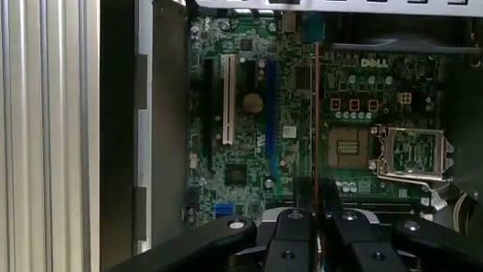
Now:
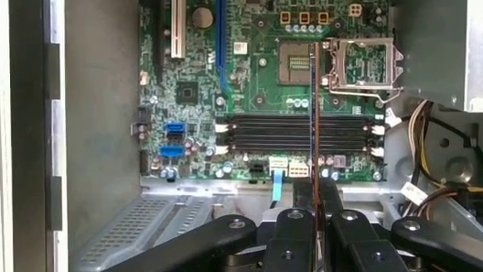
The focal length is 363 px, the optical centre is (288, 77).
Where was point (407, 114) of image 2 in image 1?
[452, 196]
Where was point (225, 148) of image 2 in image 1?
hidden
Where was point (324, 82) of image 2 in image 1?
[371, 167]
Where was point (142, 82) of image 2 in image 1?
[191, 165]
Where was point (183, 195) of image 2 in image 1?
out of view
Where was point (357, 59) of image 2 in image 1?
[404, 144]
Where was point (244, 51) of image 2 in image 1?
[293, 135]
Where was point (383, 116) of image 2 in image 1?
[429, 199]
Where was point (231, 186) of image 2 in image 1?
hidden
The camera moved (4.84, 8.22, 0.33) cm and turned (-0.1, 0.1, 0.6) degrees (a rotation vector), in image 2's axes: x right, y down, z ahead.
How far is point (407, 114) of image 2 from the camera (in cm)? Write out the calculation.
Match in image 1: (452, 196)
Lens distortion: small
Without the rotation = (452, 196) rotated by (0.1, -0.1, -0.6) degrees = (452, 193)
Shift in y = 193 - 114 = 79 px
Pixels from centre = 193 - 77 = 116 px
Depth = (focal length · move down - pixels from centre · move ahead) / shift = (363 · 8.22 - 116 · 0.33) / 79 = (2983.86 - 38.28) / 79 = 2945.58 / 79 = 37.3 cm
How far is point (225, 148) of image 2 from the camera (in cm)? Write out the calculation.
Match in image 1: hidden, so can't triangulate
Depth ≈ 34.4 cm
